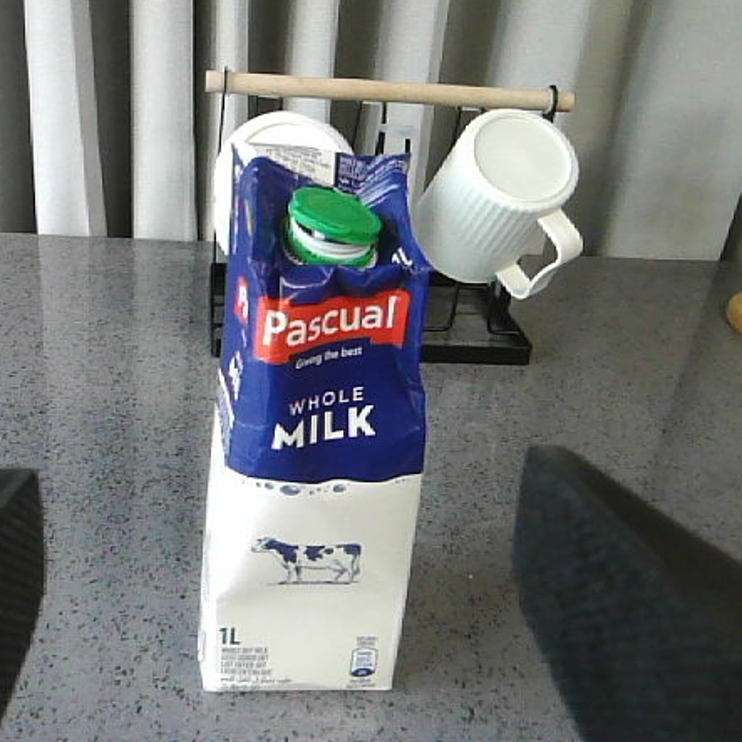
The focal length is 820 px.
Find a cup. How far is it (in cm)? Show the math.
Pixel: (504, 181)
Edge pixels: (462, 280), (560, 134)
Size in the image = √((560 - 462)² + (280 - 134)²) = 176 px
Actual size ≈ 11.3 cm
Depth = focal length × actual size / size in the image = 820 × 11.3 / 176 = 52.6 cm
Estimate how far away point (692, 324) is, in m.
0.67
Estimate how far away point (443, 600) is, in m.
0.38
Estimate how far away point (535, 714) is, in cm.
32.6
